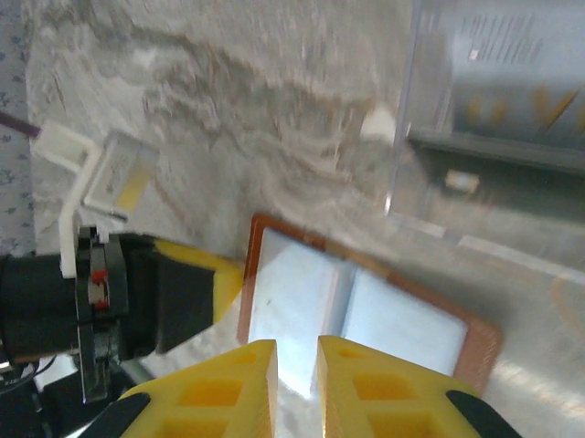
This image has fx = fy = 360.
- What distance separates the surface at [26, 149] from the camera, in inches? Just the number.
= 20.9
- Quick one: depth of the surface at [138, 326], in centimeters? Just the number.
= 20.4
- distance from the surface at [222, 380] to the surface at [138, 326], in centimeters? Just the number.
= 15.6
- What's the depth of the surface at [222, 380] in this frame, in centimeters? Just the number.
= 7.0
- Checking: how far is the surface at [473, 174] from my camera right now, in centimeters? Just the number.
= 15.6
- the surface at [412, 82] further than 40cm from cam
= Nope.
